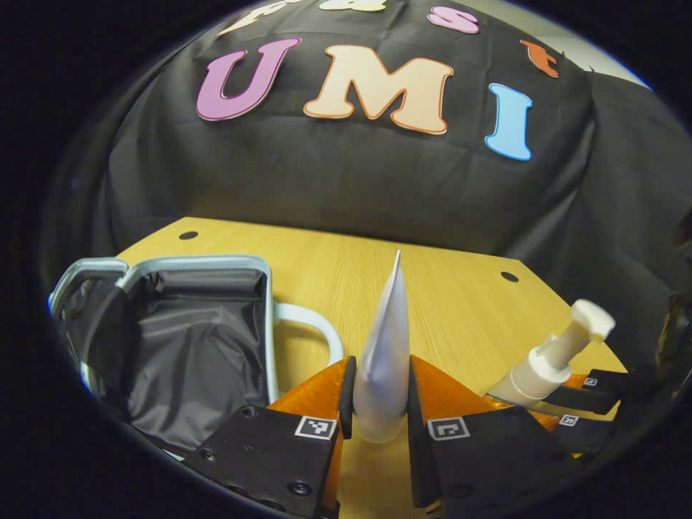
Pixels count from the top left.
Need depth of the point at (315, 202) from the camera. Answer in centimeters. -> 55 centimeters
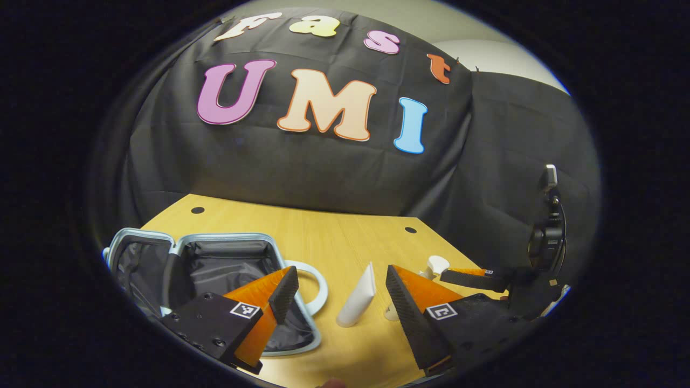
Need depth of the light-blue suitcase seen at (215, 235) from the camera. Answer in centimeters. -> 29 centimeters
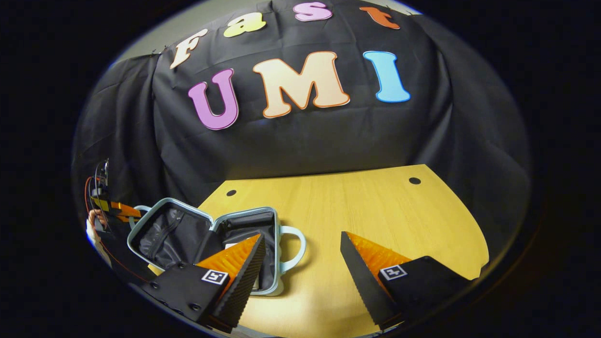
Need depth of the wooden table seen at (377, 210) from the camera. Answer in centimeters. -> 47 centimeters
